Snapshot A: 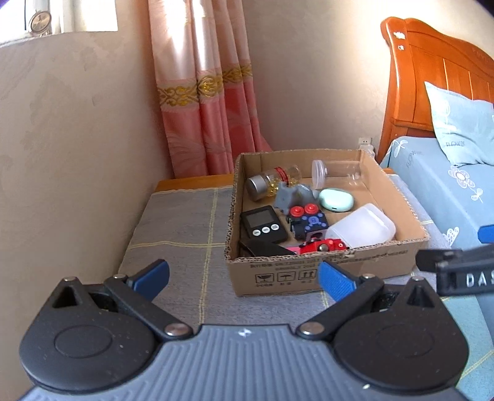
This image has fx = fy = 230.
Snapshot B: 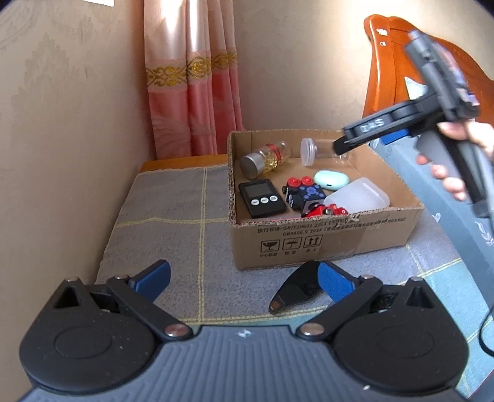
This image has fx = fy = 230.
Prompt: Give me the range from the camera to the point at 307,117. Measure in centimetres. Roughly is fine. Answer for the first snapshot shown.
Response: About 106 centimeters from the camera.

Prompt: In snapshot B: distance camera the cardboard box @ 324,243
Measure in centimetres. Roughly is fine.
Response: I'd estimate 25 centimeters.

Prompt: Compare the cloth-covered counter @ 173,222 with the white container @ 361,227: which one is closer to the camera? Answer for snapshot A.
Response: Pretty sure it's the white container.

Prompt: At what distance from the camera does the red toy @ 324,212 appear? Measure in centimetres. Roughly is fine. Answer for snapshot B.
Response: Roughly 24 centimeters.

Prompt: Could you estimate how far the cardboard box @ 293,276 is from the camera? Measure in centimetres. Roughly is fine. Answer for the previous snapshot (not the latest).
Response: Depth: 25 centimeters.

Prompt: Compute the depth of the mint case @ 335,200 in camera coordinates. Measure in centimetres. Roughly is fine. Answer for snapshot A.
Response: Its depth is about 35 centimeters.

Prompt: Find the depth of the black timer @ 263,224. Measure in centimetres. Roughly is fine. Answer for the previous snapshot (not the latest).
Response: 33 centimeters from the camera.

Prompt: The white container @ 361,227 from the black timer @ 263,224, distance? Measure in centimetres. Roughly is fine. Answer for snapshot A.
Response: It's about 14 centimeters.

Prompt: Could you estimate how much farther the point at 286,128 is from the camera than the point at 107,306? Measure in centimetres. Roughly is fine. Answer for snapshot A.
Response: That's about 101 centimeters.

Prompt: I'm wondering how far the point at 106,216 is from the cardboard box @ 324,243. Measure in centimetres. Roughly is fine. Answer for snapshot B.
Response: Estimated: 32 centimeters.

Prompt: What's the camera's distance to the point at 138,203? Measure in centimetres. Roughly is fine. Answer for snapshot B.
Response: That's 36 centimeters.

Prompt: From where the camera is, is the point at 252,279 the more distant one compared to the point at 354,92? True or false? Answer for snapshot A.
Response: false

